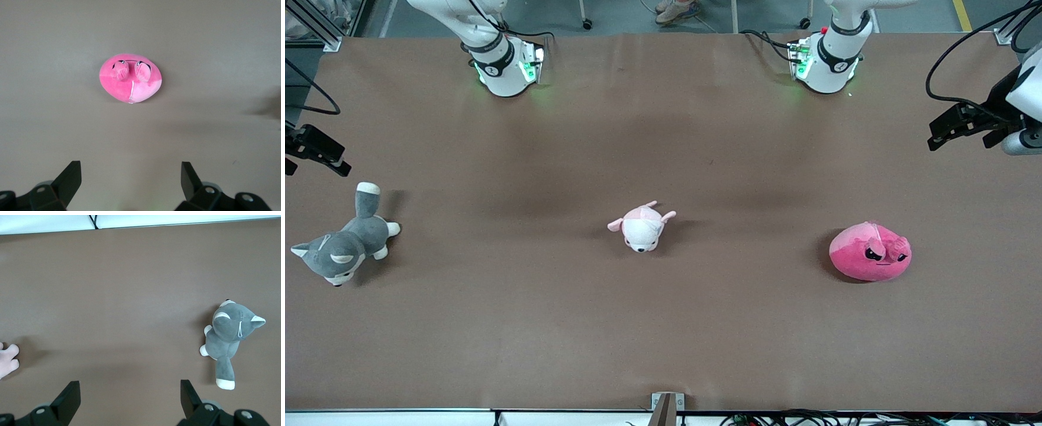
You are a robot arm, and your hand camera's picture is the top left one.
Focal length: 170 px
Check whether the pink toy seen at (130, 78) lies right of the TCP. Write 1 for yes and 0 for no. 0
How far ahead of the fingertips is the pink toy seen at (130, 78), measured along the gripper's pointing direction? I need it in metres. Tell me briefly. 0.302 m more.
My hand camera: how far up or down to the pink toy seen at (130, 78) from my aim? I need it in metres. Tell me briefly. Roughly 0.113 m up.
